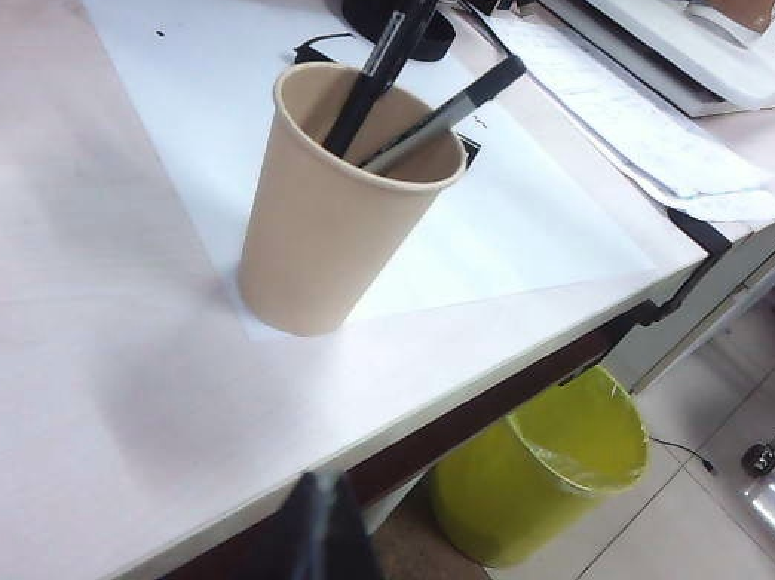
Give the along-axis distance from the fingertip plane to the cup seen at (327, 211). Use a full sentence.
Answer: Looking down the gripper's axis, the fingertips are behind the cup seen at (327, 211) by 14.4 cm.
